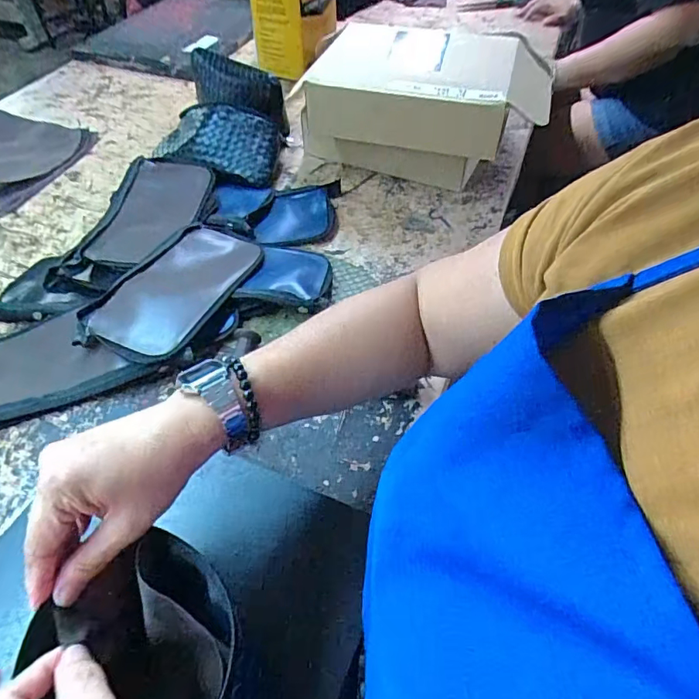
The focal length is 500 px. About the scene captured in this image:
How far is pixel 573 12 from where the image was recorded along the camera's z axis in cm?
134.9

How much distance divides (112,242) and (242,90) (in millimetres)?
368

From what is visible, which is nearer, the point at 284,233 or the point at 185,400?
the point at 185,400

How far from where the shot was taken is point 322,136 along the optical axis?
74.2 centimetres

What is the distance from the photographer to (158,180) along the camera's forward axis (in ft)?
2.389

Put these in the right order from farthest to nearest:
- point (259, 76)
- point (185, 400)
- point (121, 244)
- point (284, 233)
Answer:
point (259, 76), point (284, 233), point (121, 244), point (185, 400)

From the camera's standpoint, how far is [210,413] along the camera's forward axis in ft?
1.047

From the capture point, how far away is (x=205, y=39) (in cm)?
118.5

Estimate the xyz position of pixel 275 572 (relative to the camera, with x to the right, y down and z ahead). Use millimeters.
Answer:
(-61, 183, 412)

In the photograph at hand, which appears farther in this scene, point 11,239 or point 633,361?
point 11,239

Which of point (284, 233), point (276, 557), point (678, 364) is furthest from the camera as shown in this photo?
point (284, 233)

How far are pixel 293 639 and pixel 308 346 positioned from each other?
233 mm

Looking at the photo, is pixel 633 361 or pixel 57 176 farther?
pixel 57 176

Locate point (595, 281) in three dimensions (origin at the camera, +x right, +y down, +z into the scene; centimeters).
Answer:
(11.0, -3.0, 22.5)

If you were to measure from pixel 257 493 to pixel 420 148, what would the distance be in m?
0.525

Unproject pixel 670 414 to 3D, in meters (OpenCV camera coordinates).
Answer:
(0.107, 0.022, 0.167)

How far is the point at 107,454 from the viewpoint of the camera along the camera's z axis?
0.938 feet

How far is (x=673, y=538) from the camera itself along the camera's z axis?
152mm

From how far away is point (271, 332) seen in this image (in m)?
0.578

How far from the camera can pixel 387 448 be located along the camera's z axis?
1.587 ft

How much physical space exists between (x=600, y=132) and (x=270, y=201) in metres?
0.824

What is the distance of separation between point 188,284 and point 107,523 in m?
0.356
